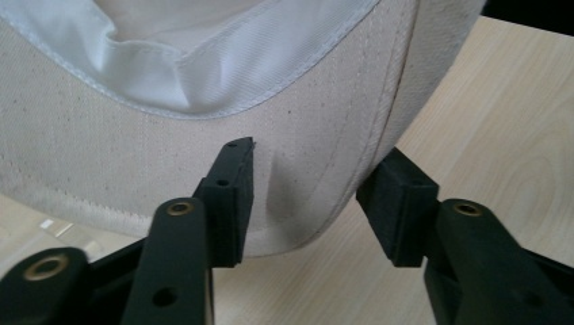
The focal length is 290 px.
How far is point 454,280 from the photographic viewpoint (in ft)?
0.230

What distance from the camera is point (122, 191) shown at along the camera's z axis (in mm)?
162

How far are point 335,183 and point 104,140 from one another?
131 mm

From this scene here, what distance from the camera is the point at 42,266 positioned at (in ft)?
0.179

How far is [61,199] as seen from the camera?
162mm

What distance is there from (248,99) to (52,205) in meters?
0.126

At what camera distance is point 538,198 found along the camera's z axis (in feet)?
0.656

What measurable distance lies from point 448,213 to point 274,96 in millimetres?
83

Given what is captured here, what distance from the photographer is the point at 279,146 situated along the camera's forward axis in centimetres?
12.4

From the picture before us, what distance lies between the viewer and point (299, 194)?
0.385 ft

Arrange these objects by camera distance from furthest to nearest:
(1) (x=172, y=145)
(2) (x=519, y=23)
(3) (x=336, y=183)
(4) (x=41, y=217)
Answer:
(2) (x=519, y=23), (4) (x=41, y=217), (1) (x=172, y=145), (3) (x=336, y=183)

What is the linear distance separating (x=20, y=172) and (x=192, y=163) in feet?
0.306

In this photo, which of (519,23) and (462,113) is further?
(519,23)

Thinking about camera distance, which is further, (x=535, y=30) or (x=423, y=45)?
(x=535, y=30)

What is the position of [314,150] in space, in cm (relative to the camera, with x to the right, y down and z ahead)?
(1.0, -0.4, 11.0)

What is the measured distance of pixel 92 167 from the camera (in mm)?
161

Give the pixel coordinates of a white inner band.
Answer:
(205, 61)

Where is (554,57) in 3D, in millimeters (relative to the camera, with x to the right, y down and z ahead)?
(251, -99, 274)
